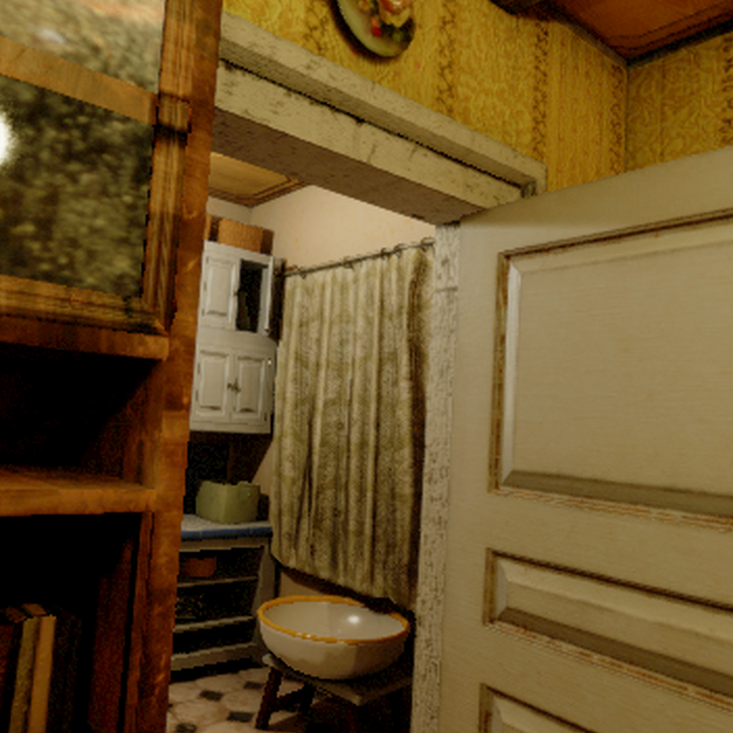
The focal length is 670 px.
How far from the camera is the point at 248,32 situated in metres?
1.42

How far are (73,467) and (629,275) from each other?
1.36m

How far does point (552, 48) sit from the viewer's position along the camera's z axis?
239 cm

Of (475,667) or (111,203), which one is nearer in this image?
(111,203)

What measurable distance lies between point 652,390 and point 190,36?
1.29m

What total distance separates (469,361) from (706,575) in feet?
2.63

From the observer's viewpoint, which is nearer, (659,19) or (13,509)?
(13,509)

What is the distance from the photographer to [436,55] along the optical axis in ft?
6.46

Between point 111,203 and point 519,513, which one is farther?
point 519,513

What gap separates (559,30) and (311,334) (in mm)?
1920

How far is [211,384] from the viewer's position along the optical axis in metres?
3.82

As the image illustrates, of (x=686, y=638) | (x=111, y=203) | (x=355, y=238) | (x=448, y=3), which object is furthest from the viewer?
(x=355, y=238)

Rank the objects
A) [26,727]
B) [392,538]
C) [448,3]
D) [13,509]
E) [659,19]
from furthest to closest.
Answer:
[392,538], [659,19], [448,3], [26,727], [13,509]

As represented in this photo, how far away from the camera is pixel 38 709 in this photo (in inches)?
35.5

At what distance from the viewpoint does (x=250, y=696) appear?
11.3 ft

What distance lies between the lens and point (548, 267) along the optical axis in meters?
1.89

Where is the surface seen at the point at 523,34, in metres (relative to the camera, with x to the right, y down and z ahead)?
(0.50, -1.09, 2.27)

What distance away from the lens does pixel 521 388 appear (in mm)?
1911

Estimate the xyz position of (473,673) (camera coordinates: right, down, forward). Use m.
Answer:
(0.28, 0.86, 1.93)

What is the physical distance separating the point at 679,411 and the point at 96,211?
1348mm

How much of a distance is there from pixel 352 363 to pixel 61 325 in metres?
2.79

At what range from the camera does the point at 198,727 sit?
3031 mm

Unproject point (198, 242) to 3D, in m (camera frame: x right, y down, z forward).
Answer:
(-0.24, -0.17, 0.90)
